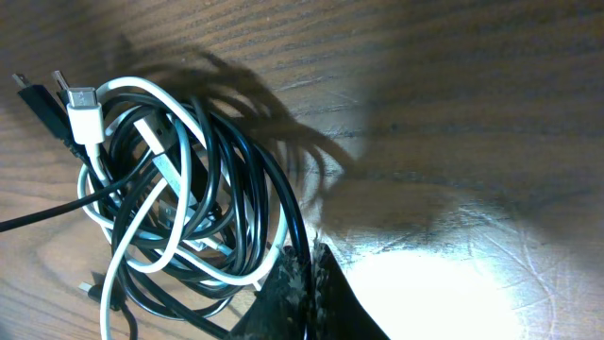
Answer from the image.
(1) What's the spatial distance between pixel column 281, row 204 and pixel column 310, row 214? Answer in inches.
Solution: 0.9 inches
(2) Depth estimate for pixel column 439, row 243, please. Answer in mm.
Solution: 93 millimetres
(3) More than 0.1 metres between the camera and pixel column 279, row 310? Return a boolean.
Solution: false
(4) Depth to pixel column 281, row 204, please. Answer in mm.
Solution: 90 millimetres
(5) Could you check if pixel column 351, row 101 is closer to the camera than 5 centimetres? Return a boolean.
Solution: false
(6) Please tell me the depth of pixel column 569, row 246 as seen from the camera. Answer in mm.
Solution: 79 millimetres
